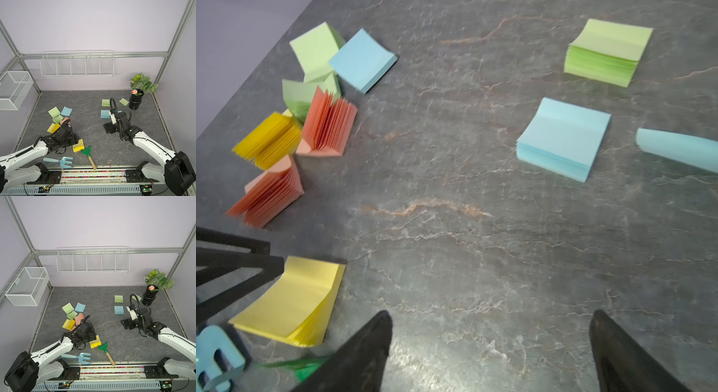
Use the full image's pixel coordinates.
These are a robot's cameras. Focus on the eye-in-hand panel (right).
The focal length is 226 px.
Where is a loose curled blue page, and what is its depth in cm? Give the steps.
Location: (685, 150)
Edges: (686, 163), (693, 136)
Size in pixels = sqrt((693 - 686)^2 + (163 - 136)^2) = 28 px
Physical size: about 2.6 cm
Depth = focal length * physical size / size in pixels = 226 * 2.6 / 28 = 21.0 cm
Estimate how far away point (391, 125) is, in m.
0.325
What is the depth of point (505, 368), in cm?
19.6
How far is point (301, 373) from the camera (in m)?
0.227
